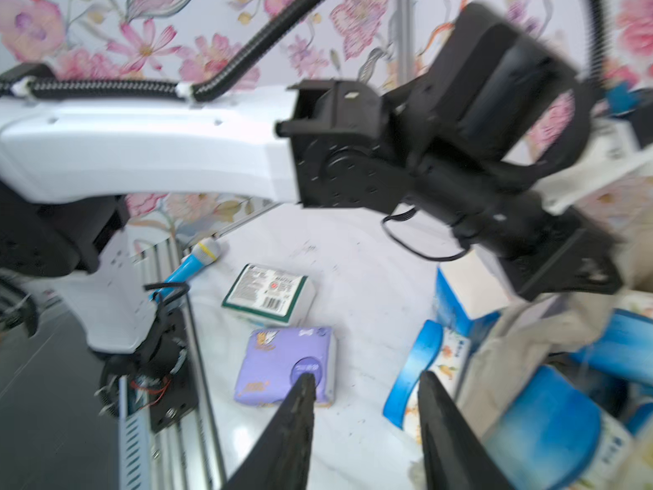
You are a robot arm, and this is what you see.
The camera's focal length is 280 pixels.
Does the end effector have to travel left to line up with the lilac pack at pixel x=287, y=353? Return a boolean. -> true
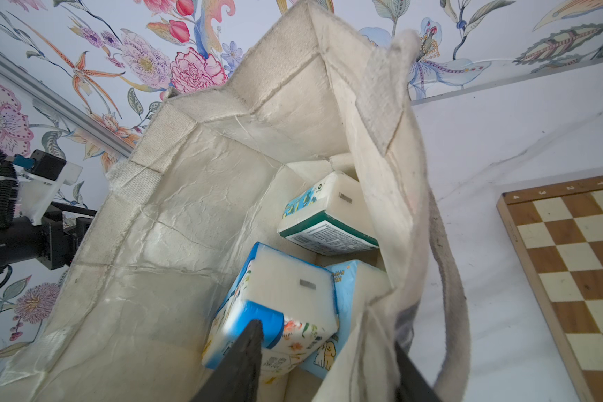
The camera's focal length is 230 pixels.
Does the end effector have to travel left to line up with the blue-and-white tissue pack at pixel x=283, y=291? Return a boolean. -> true
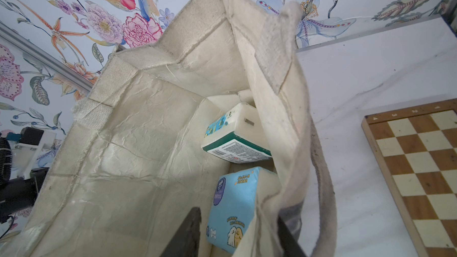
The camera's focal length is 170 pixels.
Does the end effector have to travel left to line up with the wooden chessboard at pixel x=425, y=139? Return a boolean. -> false
